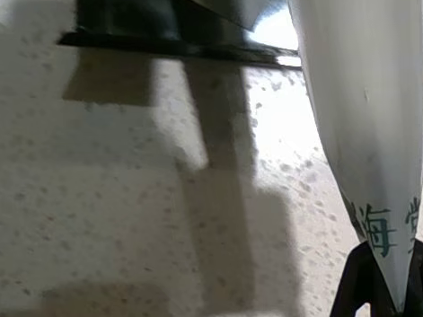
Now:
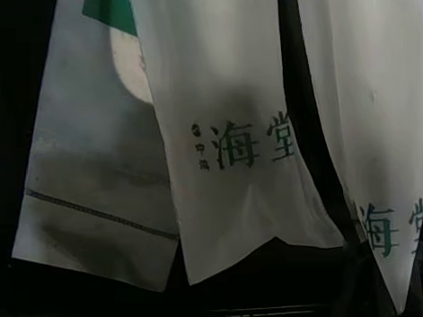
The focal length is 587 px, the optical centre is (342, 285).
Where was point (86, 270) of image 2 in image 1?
[202, 4]
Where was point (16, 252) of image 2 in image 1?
out of view
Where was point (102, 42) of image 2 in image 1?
out of view
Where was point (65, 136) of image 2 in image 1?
out of view
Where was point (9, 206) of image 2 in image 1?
out of view
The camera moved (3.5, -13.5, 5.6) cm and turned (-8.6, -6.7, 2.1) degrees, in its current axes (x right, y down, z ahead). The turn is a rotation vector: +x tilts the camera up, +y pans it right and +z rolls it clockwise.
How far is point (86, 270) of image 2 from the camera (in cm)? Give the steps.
Match in image 1: (202, 4)
Lens distortion: small
Corrected for the turn = (202, 4) rotated by (8.6, 6.7, -2.1) degrees = (252, -101)
Shift in y = -101 − 270 = -371 px
Pixels from centre = -101 − 285 = -386 px
Depth = (focal length × move down − pixels from centre × move ahead) ÷ shift = (587 × (-13.5) − (-386) × 5.6) ÷ (-371) = (-7924.5 − (-2161.6)) ÷ (-371) = -5762.9 ÷ (-371) = 15.5 cm
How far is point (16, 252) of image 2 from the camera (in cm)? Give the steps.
Match in image 1: out of view, so can't triangulate
Depth by eye ≈ 15.1 cm
